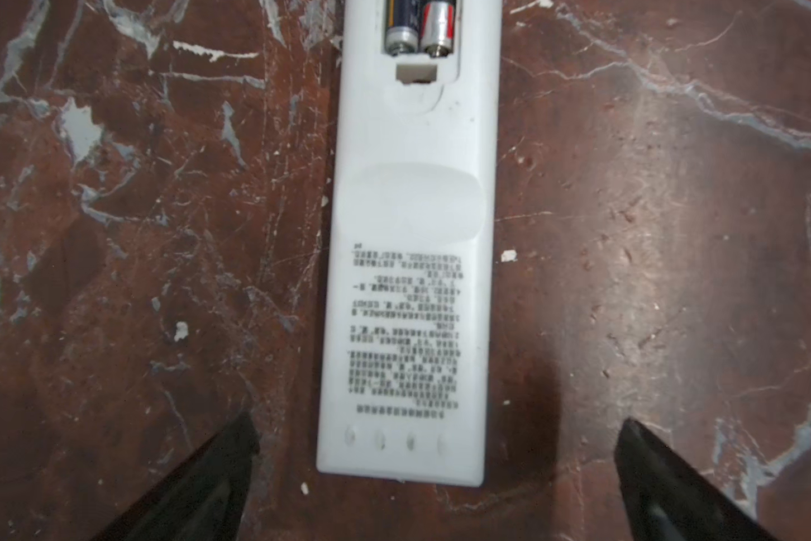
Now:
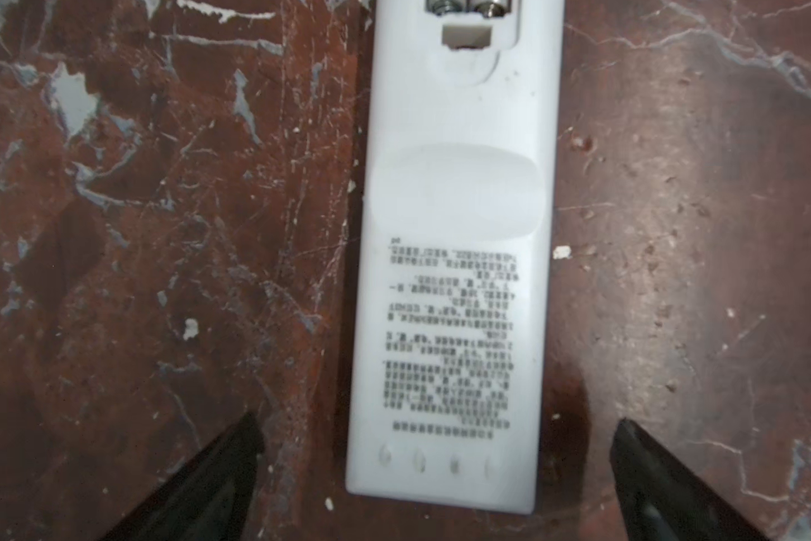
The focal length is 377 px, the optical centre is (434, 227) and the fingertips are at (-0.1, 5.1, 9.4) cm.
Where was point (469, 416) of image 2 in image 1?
[423, 398]
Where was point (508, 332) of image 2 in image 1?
[455, 323]
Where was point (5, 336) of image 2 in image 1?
[13, 341]
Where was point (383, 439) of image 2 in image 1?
[349, 420]
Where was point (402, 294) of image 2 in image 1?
[364, 292]
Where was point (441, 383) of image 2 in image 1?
[398, 370]
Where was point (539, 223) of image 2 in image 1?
[481, 229]
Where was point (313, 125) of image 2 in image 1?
[291, 148]
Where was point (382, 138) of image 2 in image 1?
[347, 159]
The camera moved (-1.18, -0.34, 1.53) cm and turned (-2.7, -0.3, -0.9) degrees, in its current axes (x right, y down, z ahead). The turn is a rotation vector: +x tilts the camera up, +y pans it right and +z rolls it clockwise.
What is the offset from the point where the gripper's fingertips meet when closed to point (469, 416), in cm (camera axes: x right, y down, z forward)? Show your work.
Match in image 1: (423, 398)
Lens distortion: small
Without the rotation = (423, 398) rotated by (2.7, 0.3, 0.9) degrees = (423, 377)
Disparity in x = 423 − 469 = -46 px
Pixels from centre = 423 − 434 = -11 px
Depth = (focal length × move right − pixels from centre × move ahead) / disparity = (377 × (-1.18) − (-11) × 1.53) / (-46) = (-444.86 − (-16.83)) / (-46) = -428.03 / (-46) = 9.3 cm
Right of the camera ≈ 0.9 cm
Down from the camera ≈ 4.4 cm
Offset = (right, down, depth) − fingertips = (0.9, 4.4, 9.3) − (-0.1, 5.1, 9.4) = (1.0, -0.7, -0.1) cm
Is that point where the fingertips would close? yes
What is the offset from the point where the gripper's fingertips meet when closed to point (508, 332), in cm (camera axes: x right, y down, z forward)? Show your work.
Match in image 1: (455, 323)
Lens distortion: small
Without the rotation = (455, 323) rotated by (2.7, 0.3, 0.9) degrees = (455, 305)
Disparity in x = 455 − 508 = -53 px
Pixels from centre = 455 − 434 = 21 px
Depth = (focal length × move right − pixels from centre × move ahead) / disparity = (377 × (-1.18) − 21 × 1.53) / (-53) = (-444.86 − 32.13) / (-53) = -476.99 / (-53) = 9.0 cm
Right of the camera ≈ 1.8 cm
Down from the camera ≈ 2.3 cm
Offset = (right, down, depth) − fingertips = (1.8, 2.3, 9.0) − (-0.1, 5.1, 9.4) = (1.9, -2.8, -0.4) cm
Is that point where the fingertips would close? no
